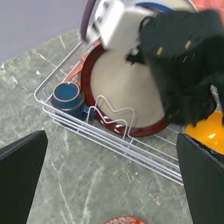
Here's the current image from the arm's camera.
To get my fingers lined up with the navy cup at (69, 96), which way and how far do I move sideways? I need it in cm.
My estimate is 9.3 cm left.
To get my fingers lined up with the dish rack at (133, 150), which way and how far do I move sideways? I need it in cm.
My estimate is 3.3 cm right.
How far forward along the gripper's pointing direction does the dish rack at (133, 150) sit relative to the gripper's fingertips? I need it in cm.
17.2 cm more.
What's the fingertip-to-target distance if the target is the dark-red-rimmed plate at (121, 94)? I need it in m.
I'd put it at 0.333 m.
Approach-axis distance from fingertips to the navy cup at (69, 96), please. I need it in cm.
Something like 22.0 cm.
